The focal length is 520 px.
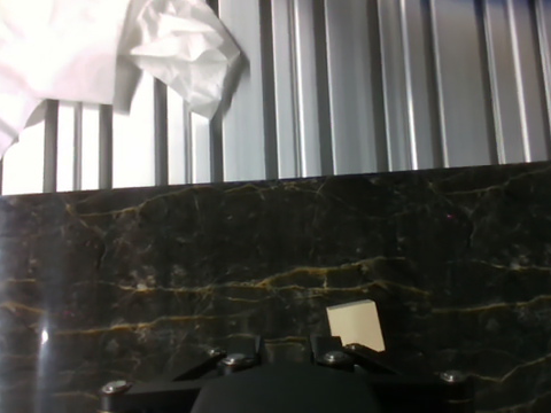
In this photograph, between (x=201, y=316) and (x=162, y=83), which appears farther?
(x=162, y=83)

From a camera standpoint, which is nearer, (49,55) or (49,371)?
(49,371)

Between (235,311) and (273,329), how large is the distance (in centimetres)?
2.9

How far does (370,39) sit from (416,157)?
0.313 feet

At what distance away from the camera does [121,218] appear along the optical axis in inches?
14.70

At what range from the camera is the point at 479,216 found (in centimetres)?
35.9

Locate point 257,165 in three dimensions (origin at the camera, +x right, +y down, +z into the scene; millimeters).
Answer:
(-13, -29, 374)

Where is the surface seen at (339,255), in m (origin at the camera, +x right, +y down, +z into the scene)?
(0.045, 0.034, 0.361)

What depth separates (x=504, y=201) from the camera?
0.359m

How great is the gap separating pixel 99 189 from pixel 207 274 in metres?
0.099

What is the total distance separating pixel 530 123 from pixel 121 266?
30.9 centimetres

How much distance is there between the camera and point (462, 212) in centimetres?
36.0

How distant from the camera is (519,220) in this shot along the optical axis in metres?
0.357

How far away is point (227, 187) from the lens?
1.222 feet

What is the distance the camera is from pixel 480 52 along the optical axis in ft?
1.235

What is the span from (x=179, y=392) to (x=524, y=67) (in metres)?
0.355

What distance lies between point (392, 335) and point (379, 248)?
2.34 inches

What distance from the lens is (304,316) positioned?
357mm

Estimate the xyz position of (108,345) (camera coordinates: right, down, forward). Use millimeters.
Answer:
(-114, 95, 361)

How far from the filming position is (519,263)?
0.353 m
